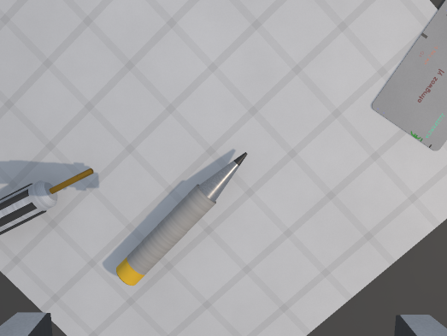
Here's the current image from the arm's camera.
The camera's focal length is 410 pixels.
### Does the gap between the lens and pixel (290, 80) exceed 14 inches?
no

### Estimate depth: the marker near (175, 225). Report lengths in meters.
about 0.265 meters

